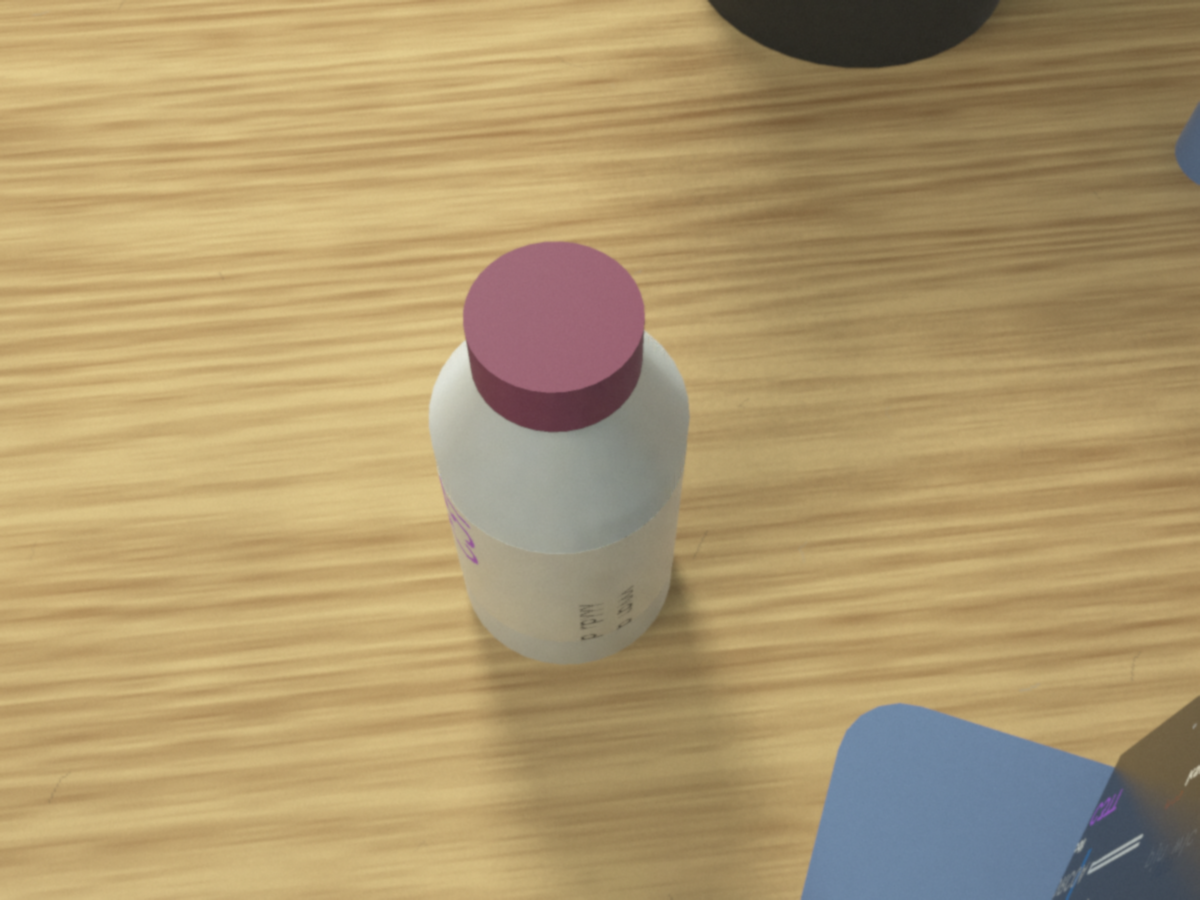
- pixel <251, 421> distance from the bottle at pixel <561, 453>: 13 centimeters
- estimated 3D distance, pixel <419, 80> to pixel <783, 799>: 23 centimeters
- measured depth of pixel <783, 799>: 28 centimeters
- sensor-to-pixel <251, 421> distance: 32 centimeters
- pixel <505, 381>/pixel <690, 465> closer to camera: pixel <505, 381>
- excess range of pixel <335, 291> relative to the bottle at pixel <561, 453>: 12 centimeters
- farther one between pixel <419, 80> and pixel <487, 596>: pixel <419, 80>
